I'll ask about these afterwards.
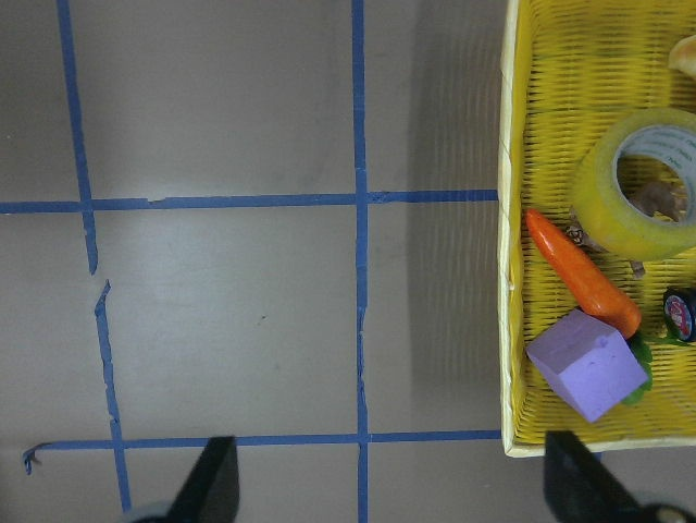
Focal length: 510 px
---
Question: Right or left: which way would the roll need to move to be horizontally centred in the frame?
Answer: Left.

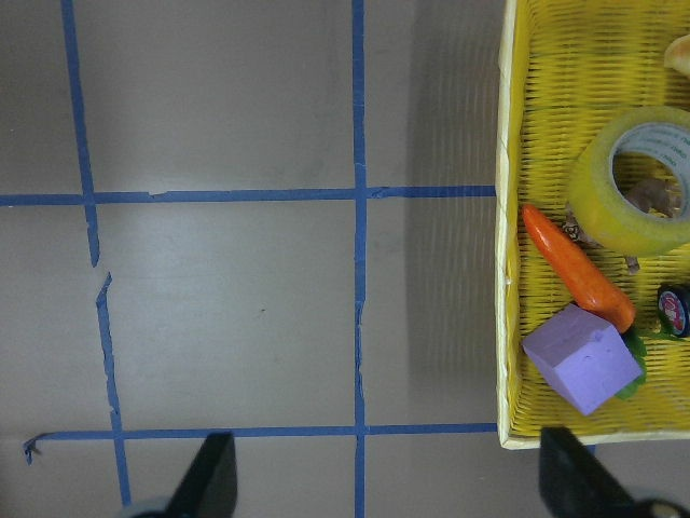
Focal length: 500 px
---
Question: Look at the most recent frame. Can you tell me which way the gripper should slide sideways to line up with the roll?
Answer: Right.

